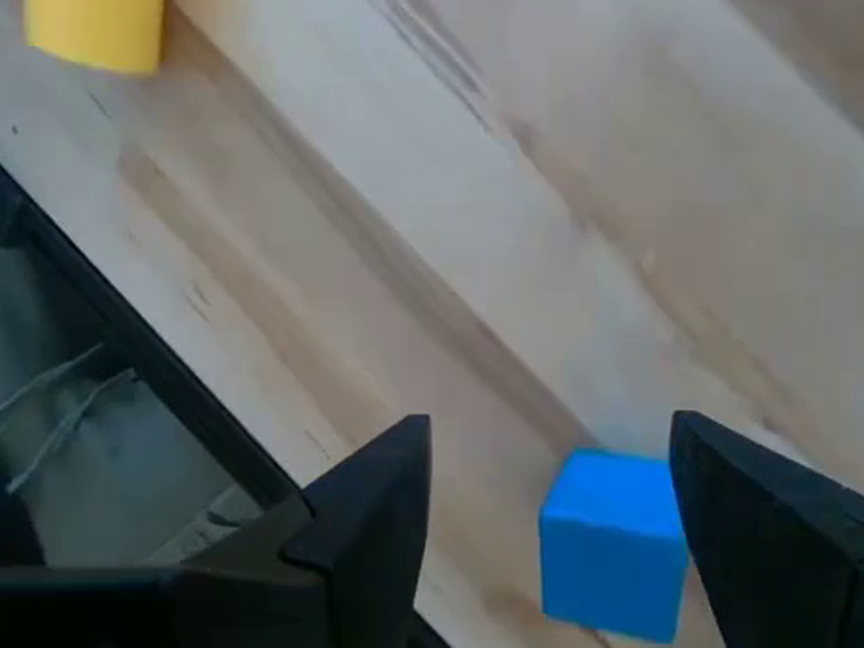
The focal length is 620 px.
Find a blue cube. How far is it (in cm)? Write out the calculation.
Position in the image: (612, 547)
Endpoints: (602, 630), (624, 453)
Size in pixels = sqrt((624 - 602)**2 + (630 - 453)**2) = 178 px
Actual size ~ 4.1 cm
Distance from the camera = focal length * actual size / size in pixels = 620 * 4.1 / 178 = 14.3 cm
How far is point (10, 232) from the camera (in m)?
0.22
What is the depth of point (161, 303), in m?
0.21
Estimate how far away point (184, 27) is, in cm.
16.8
